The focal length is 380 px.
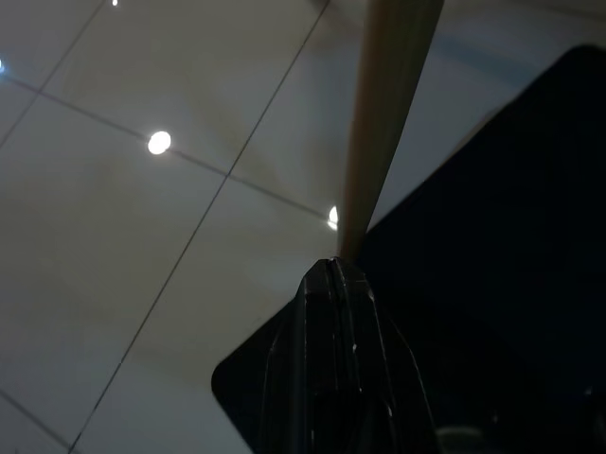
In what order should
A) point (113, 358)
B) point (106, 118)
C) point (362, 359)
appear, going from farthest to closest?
point (106, 118) → point (113, 358) → point (362, 359)

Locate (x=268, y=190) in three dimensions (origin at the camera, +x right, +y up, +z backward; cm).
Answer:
(-7.6, 8.6, -79.0)

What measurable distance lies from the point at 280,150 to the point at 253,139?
0.238 ft

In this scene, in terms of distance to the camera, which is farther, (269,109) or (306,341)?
(269,109)

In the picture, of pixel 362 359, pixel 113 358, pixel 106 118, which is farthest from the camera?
pixel 106 118

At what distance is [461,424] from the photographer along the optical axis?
0.583m

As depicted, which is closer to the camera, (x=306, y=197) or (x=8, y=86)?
(x=306, y=197)

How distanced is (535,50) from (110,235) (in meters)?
1.024

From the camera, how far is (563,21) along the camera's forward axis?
82.6 cm

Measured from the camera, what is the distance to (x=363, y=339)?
0.244ft

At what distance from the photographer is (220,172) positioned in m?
0.823

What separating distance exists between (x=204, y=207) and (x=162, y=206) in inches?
3.79

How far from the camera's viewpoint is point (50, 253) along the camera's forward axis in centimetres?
84.9

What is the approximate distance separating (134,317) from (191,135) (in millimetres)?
415

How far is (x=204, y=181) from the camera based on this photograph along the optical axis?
2.694ft

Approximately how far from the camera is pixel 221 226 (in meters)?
0.787

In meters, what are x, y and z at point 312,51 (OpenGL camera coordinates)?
(0.020, 0.421, -0.869)

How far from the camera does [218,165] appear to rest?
0.829m

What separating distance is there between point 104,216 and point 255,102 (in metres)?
0.431

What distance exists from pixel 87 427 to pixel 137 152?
581 mm

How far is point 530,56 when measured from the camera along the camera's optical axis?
2.634 ft

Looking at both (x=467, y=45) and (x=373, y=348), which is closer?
(x=373, y=348)

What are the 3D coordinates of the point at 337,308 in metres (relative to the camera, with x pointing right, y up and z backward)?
(0.007, -0.017, -0.081)
